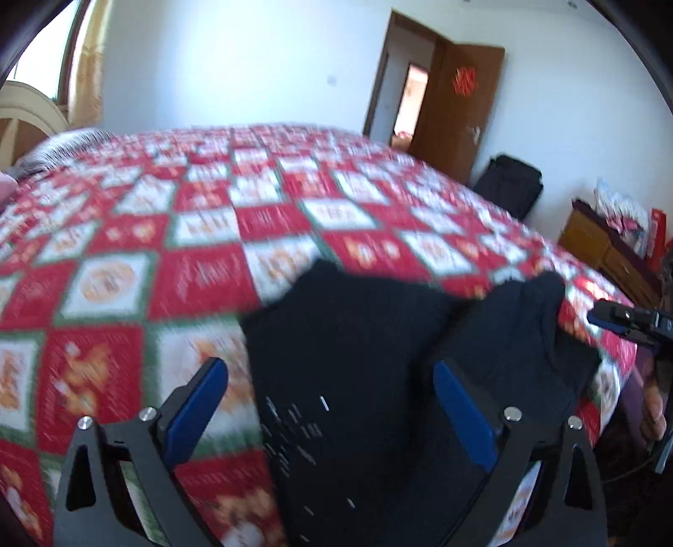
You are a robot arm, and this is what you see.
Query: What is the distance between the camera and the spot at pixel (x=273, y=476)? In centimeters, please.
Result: The camera is 10.0cm from the spot at pixel (x=273, y=476).
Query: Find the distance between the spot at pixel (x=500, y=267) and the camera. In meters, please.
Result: About 0.318m from the camera.
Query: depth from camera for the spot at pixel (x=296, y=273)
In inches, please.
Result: The spot at pixel (x=296, y=273) sits about 9.0in away.
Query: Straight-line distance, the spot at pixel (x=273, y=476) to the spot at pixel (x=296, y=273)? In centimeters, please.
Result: It comes to 16.6cm.
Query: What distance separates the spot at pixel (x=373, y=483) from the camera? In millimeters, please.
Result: 93mm.
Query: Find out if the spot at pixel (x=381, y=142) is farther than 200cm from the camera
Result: Yes
